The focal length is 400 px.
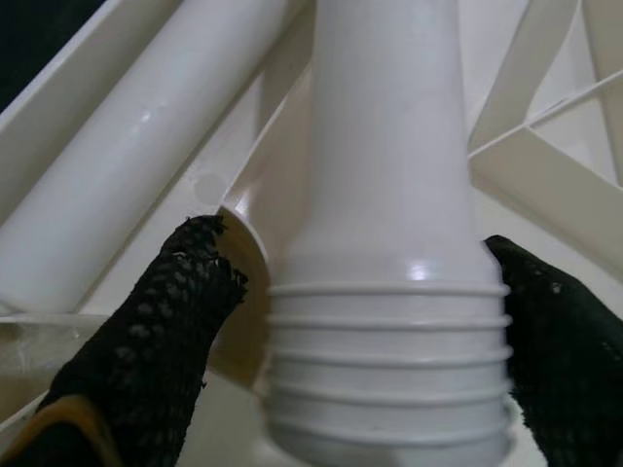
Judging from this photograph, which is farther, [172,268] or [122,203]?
[122,203]

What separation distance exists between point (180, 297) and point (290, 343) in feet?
0.067

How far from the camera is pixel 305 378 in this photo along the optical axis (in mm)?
63

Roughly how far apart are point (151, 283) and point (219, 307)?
17 mm

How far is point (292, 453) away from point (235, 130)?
0.350ft

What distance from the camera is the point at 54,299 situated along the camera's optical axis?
102 millimetres

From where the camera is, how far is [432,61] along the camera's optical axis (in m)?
0.079

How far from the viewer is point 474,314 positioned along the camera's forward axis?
66mm

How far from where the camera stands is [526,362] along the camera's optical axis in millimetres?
70

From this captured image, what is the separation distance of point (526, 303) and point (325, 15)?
7.5 cm

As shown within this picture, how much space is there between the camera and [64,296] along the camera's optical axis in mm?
104

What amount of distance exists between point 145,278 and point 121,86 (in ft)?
0.223

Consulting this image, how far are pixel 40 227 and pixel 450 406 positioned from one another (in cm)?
10.4

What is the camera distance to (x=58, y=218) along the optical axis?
0.103 m

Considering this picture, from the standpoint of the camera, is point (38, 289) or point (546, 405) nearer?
point (546, 405)

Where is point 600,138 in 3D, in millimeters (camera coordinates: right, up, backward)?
(124, 37, -167)

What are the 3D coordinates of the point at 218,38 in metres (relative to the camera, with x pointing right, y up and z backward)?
(-0.027, 0.056, -0.117)

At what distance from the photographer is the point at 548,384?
66 mm

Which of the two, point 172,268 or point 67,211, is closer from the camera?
point 172,268

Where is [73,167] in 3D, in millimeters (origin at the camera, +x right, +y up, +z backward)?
(-63, 16, -105)

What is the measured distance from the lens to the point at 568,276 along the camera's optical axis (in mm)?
72
